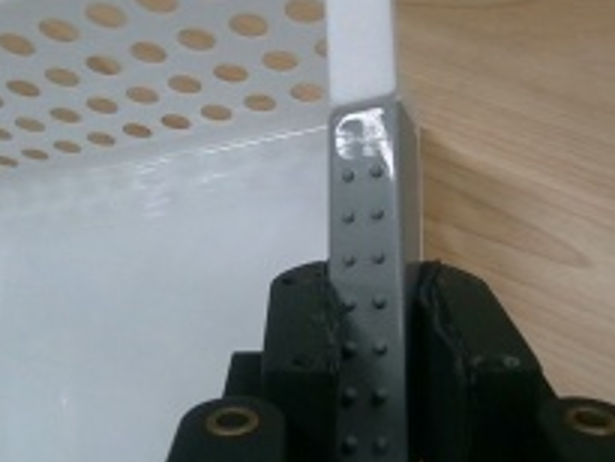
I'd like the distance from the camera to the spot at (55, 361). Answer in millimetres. Its depth is about 208mm.
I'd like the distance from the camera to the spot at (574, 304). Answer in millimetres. Its depth is about 149mm.
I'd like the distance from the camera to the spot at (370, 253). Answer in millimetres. Its depth is about 91mm.
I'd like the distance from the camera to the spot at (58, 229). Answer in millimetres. Its depth is about 227mm.
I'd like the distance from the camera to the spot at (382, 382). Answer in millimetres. Its depth is about 85mm.
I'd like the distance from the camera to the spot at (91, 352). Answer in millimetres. Its depth is about 203mm.
